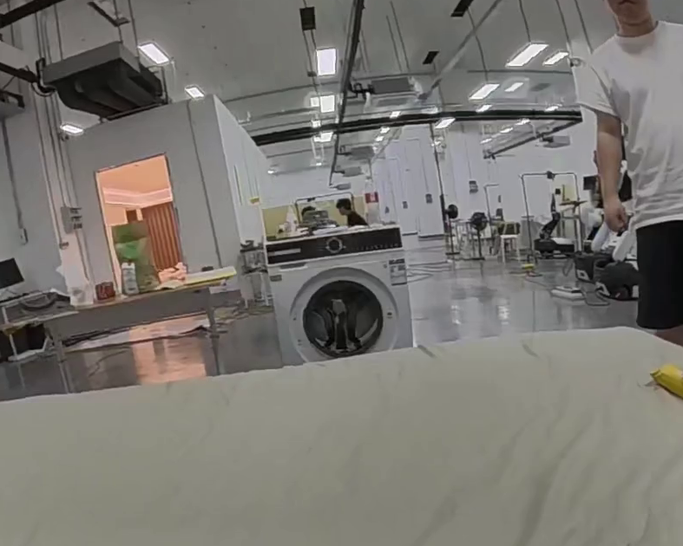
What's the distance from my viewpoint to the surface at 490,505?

It's 47.3 cm away.

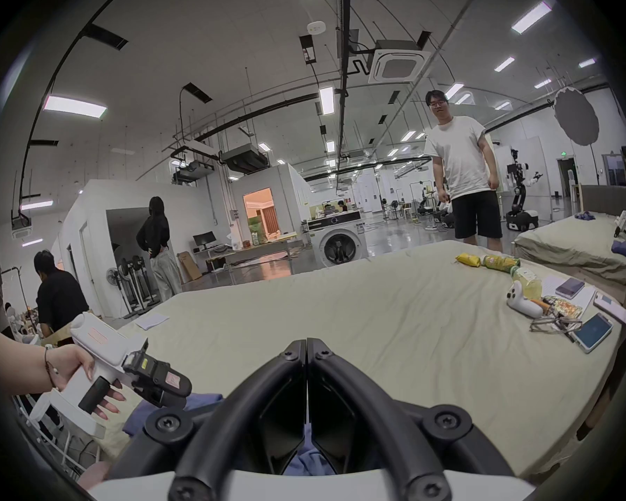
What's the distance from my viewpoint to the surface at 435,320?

It's 41.5 cm away.

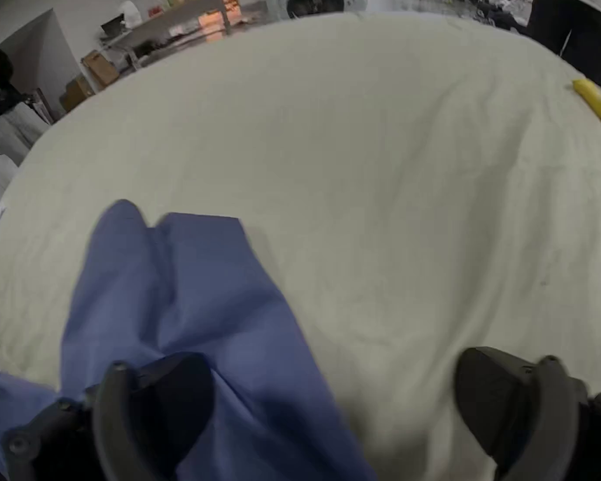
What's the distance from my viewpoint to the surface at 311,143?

It's 17.6 cm away.

